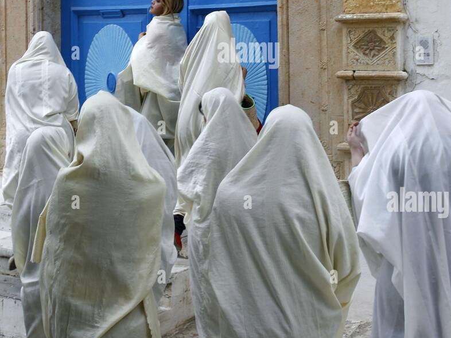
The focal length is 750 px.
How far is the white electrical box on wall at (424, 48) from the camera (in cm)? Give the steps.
Edges: (424, 35), (424, 66)
Real size ≈ 18.1 cm
Apparent size = 66 - 35 = 31 px
Distance = focal length · real size / apparent size = 750 · 18.1 / 31 = 437.9 cm
